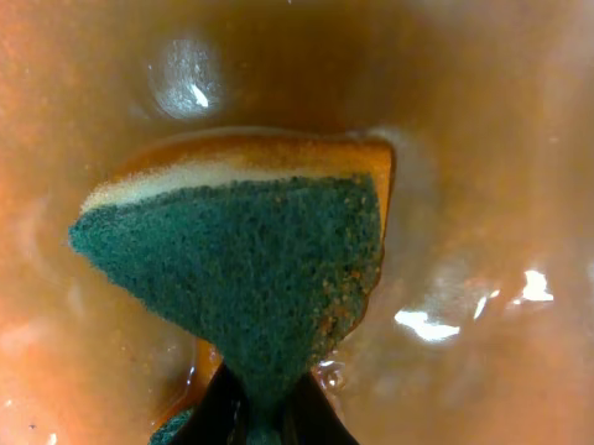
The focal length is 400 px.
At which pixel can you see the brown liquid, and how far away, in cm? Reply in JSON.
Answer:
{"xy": [489, 186], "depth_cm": 8.9}

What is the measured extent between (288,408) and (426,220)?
4.9cm

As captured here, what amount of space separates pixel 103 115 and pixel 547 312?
11.0 centimetres

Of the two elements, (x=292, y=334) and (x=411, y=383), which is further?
(x=411, y=383)

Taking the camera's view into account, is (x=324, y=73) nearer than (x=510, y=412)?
Yes

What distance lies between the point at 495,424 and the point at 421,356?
0.036 metres

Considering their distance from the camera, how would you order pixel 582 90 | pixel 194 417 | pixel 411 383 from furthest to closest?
1. pixel 411 383
2. pixel 582 90
3. pixel 194 417

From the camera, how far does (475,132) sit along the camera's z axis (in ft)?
0.278

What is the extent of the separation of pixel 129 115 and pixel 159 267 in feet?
0.096

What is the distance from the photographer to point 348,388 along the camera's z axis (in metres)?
0.105

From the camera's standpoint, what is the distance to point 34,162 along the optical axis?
0.246 ft

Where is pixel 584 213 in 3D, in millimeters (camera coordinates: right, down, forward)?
(63, -2, 93)

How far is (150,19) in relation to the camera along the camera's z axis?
0.232 ft

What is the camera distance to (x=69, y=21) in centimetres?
6.9

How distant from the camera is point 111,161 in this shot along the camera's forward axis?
0.245 ft

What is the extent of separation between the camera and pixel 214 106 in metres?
0.073

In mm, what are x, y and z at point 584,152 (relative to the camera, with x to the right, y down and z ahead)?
(59, -14, 88)

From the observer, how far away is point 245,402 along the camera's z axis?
0.074m
